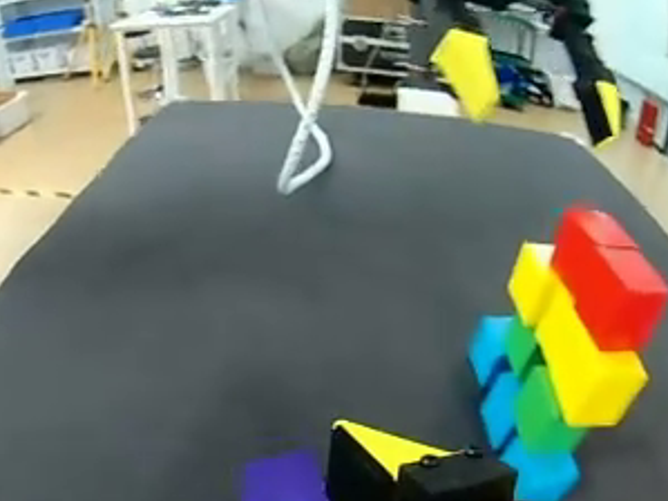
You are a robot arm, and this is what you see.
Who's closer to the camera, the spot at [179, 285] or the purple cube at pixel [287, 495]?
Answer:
The nearer one is the purple cube at pixel [287, 495].
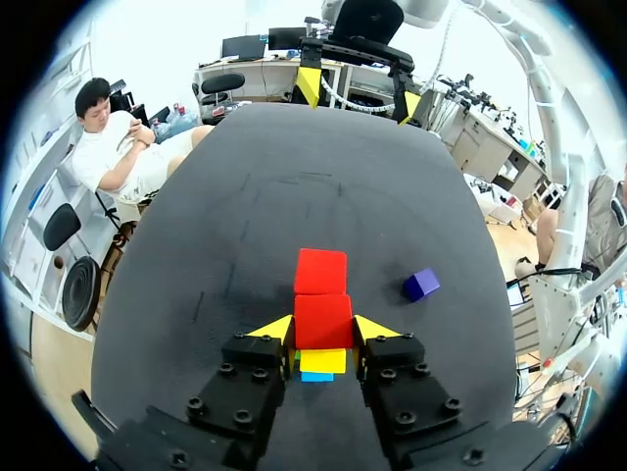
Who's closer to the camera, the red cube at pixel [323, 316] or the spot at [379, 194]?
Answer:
The nearer one is the red cube at pixel [323, 316].
